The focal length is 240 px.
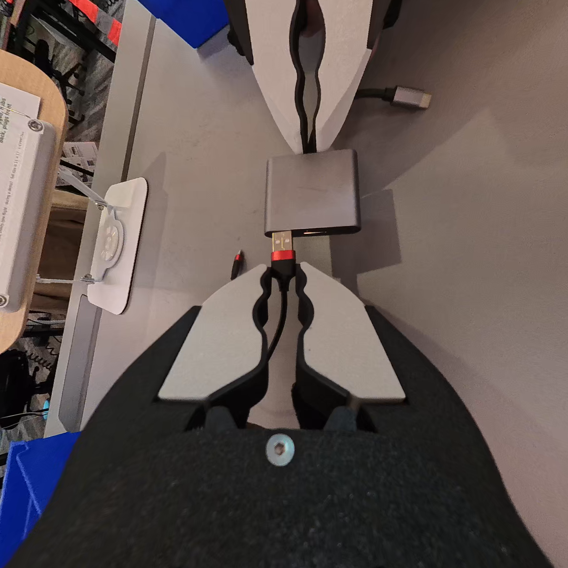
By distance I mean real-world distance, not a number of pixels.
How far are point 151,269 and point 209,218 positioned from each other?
0.133m

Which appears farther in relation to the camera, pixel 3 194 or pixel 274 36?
pixel 3 194

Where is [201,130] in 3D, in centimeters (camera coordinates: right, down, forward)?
(-11.0, -20.3, 31.5)

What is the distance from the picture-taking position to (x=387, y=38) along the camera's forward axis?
18.5 cm

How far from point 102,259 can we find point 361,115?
18.07 inches

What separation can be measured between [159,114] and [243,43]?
13.65 inches

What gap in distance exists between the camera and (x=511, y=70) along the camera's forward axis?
0.140 meters

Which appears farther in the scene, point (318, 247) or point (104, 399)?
point (318, 247)

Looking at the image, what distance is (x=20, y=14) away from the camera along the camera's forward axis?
5.855 feet

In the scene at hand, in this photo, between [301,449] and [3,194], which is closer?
[301,449]

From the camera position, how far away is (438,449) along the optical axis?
5.2 cm

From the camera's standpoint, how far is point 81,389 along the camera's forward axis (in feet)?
1.435

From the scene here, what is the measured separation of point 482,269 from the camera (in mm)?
137

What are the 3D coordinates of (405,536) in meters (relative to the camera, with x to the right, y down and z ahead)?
(0.020, 0.041, 0.039)

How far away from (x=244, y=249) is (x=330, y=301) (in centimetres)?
16.6

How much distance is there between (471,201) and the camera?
14.4 cm

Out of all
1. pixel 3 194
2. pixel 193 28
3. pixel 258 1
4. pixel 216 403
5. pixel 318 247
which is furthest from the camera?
pixel 193 28

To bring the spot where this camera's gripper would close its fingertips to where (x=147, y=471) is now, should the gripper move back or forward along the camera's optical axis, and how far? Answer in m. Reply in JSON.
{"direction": "back", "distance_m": 0.098}

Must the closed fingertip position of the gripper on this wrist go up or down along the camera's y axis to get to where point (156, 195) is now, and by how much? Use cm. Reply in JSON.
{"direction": "up", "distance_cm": 12.6}

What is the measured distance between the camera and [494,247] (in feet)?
0.445

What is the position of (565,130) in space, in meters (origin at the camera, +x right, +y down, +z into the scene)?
(0.147, -0.080, 0.125)

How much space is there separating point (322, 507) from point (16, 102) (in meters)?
0.444

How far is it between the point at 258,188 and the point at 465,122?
16.9 cm

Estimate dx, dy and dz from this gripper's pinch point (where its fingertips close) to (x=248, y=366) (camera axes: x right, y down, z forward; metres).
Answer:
(-0.009, 0.034, -0.073)

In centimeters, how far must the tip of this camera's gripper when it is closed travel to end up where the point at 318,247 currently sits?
6.7

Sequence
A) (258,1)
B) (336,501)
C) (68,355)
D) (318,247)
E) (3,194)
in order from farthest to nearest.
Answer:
(68,355) > (3,194) > (318,247) > (258,1) > (336,501)

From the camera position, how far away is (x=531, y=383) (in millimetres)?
121
